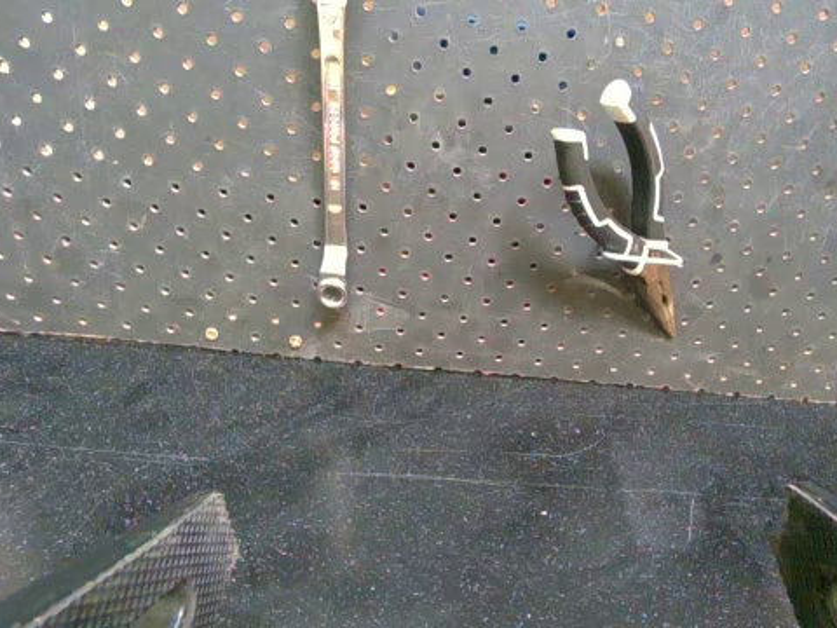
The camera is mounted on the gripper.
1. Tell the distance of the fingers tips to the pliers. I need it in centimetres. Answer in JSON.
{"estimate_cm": 23.5}
